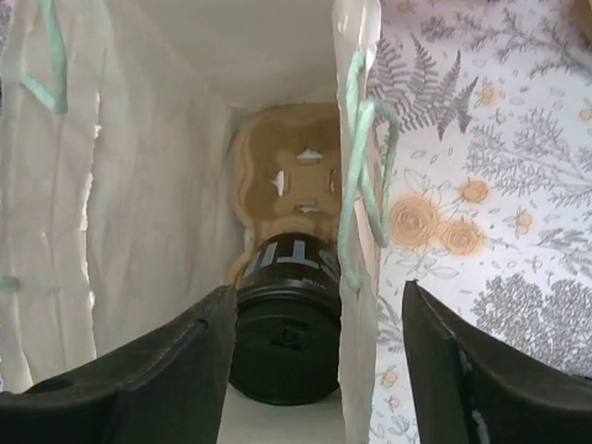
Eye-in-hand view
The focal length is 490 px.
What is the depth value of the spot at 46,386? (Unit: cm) 7.7 centimeters
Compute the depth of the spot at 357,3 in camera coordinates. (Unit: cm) 15.4 centimeters
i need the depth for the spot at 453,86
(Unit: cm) 40.1 centimeters
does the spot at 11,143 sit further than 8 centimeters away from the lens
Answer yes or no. yes
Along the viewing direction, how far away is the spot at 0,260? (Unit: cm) 17.7 centimeters
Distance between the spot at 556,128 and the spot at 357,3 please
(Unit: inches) 11.6 inches
